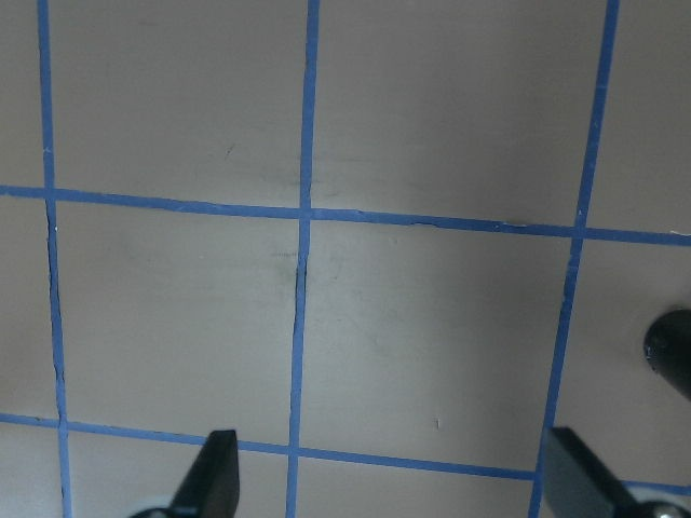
- Which is nearest the camera out of point (470, 81) and point (287, 419)?
- point (470, 81)
- Given 30 cm, is point (51, 73) nearer the camera than that? Write 1 for yes and 0 for no.
- 0
- How far is point (104, 386) from me, looking through this camera? A rough figure will do.
- 50 cm
- Calculate the distance from point (653, 191) to point (222, 338). A rough figure will do.
- 41 cm
- How far off is point (583, 267) from whoever took this picture? A rough figure will do.
- 44 cm
- How far into the scene is point (653, 191), counting from the camera? A rough figure will do.
- 42 cm
- Between point (104, 386) and point (51, 73), what's the distance? A rough figure will do.
- 30 cm
